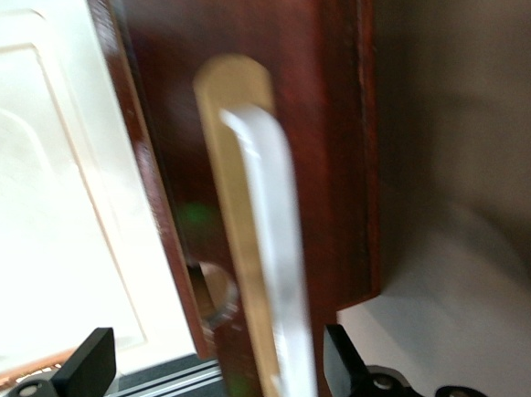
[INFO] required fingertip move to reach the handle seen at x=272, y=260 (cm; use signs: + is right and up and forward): (+2, +3, -1)
